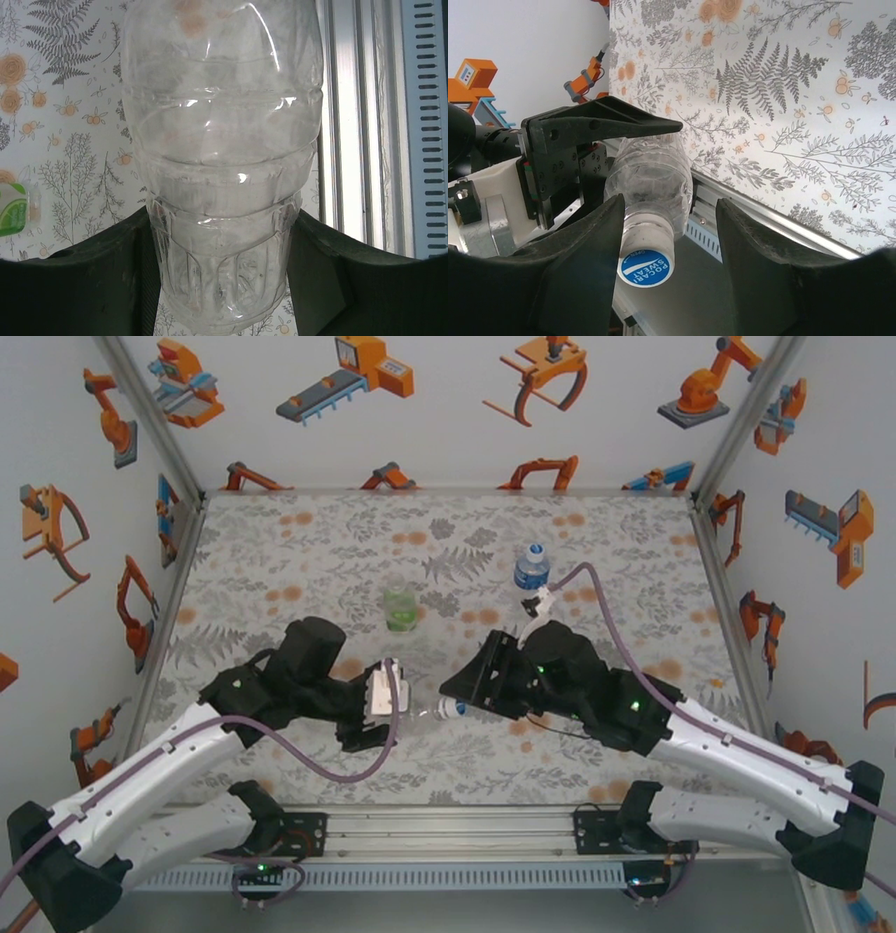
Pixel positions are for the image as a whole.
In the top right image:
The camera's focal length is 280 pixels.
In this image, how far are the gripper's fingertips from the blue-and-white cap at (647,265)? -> 3.4 centimetres
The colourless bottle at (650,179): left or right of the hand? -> left
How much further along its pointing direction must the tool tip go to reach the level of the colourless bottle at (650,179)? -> 2.8 centimetres
